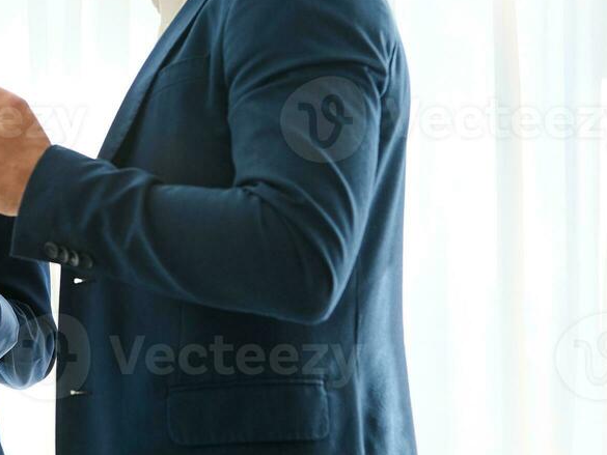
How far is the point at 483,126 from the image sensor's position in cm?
230

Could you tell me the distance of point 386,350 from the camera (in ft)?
3.91

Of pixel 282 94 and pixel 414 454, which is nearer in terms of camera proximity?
pixel 282 94

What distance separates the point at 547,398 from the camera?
233cm

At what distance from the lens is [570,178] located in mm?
2325

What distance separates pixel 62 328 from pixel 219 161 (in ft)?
0.89

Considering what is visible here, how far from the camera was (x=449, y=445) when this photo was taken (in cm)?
228

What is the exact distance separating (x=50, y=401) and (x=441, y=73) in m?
1.05

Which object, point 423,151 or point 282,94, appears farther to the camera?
point 423,151

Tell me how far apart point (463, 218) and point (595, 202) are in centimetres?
27

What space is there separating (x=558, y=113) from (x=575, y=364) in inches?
20.3

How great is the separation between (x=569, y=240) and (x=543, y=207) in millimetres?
84

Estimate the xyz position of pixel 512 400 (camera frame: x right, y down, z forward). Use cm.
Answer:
(41, 35, 229)

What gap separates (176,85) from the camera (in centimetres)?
110

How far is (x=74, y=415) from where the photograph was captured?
3.78ft

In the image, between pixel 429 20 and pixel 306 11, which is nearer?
pixel 306 11

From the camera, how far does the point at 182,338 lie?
108 cm

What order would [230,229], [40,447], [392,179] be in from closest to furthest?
[230,229] → [392,179] → [40,447]

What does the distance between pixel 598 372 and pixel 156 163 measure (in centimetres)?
150

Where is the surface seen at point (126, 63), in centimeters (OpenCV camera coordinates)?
(-36, -34, 217)

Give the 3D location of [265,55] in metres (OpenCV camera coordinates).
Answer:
(-0.04, -0.16, 1.00)

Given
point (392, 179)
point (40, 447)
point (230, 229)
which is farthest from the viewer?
point (40, 447)

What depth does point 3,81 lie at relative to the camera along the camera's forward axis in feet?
7.07
